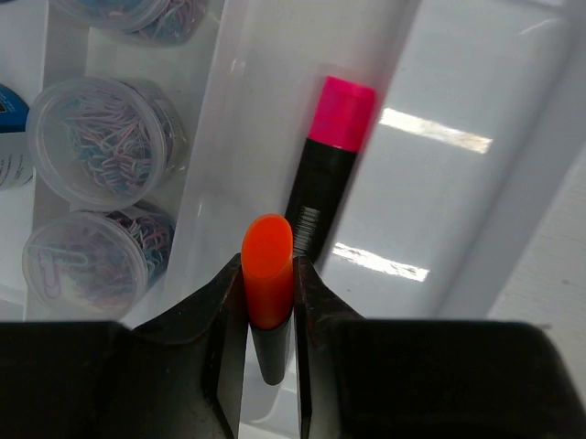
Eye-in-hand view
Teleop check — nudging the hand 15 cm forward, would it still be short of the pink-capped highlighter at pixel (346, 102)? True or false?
False

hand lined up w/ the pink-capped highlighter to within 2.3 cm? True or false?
False

